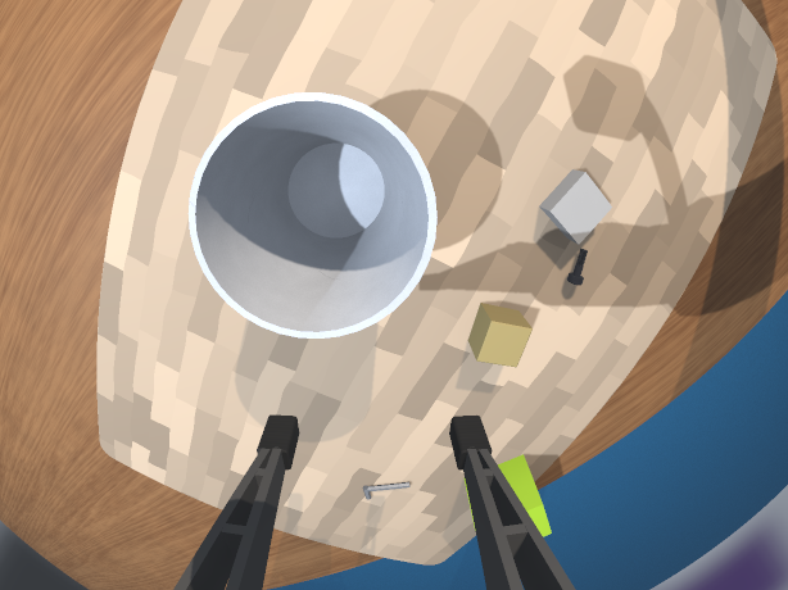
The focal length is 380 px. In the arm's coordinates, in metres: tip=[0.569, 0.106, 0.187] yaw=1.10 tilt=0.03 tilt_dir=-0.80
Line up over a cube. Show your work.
Cube: at (499, 335)
Going straight down, the gripper lands at: (376, 292)
Gap right in the picture ≈ 0.076 m
Gap up in the picture ≈ -0.016 m
Picture right, in the arm's axes = (cos(yaw), sin(yaw)) = (cos(1.10), sin(1.10)) = (0.454, 0.891)
Picture up, in the arm's axes = (-sin(yaw), cos(yaw)) = (-0.891, 0.454)
Move = gap right × picture right + gap up × picture up = 0.076 × (0.454, 0.891) + (-0.016) × (-0.891, 0.454) = (0.049, 0.060) m
Goal = tip + move = (0.569, 0.106) + (0.049, 0.060) = (0.618, 0.166) m
Length of the move = √(0.049² + 0.060²) = 0.077 m
Already lined up (within 0.02 m)? 0.077 ≥ 0.02, so no
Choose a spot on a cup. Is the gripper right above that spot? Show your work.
Cup: at (312, 216)
Going straight down, the gripper lands at: (376, 292)
Gap right in the picture ≈ -0.039 m
Gap up in the picture ≈ 0.050 m
Picture right, in the arm's axes = (cos(yaw), sin(yaw)) = (cos(1.10), sin(1.10)) = (0.454, 0.891)
Picture up, in the arm's axes = (-sin(yaw), cos(yaw)) = (-0.891, 0.454)
Move = gap right × picture right + gap up × picture up = -0.039 × (0.454, 0.891) + 0.050 × (-0.891, 0.454) = (-0.062, -0.012) m
Goal = tip + move = (0.569, 0.106) + (-0.062, -0.012) = (0.507, 0.094) m
Length of the move = √((-0.062)² + (-0.012)²) = 0.063 m
Lined up (within 0.02 m)? 0.063 ≥ 0.02, so no
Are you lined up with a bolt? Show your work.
Bolt: at (578, 269)
Going straight down, the gripper lands at: (376, 292)
Gap right in the picture ≈ 0.135 m
Gap up in the picture ≈ 0.022 m
Picture right, in the arm's axes = (cos(yaw), sin(yaw)) = (cos(1.10), sin(1.10)) = (0.454, 0.891)
Picture up, in the arm's axes = (-sin(yaw), cos(yaw)) = (-0.891, 0.454)
Move = gap right × picture right + gap up × picture up = 0.135 × (0.454, 0.891) + 0.022 × (-0.891, 0.454) = (0.042, 0.130) m
Goal = tip + move = (0.569, 0.106) + (0.042, 0.130) = (0.611, 0.236) m
Length of the move = √(0.042² + 0.130²) = 0.137 m
Lined up (within 0.02 m)? 0.137 ≥ 0.02, so no
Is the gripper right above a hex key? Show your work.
Hex key: at (384, 488)
Going straight down, the gripper lands at: (376, 292)
Gap right in the picture ≈ 0.008 m
Gap up in the picture ≈ -0.190 m
Picture right, in the arm's axes = (cos(yaw), sin(yaw)) = (cos(1.10), sin(1.10)) = (0.454, 0.891)
Picture up, in the arm's axes = (-sin(yaw), cos(yaw)) = (-0.891, 0.454)
Move = gap right × picture right + gap up × picture up = 0.008 × (0.454, 0.891) + (-0.190) × (-0.891, 0.454) = (0.173, -0.079) m
Goal = tip + move = (0.569, 0.106) + (0.173, -0.079) = (0.742, 0.027) m
Length of the move = √(0.173² + (-0.079)²) = 0.190 m
Lined up (within 0.02 m)? 0.190 ≥ 0.02, so no
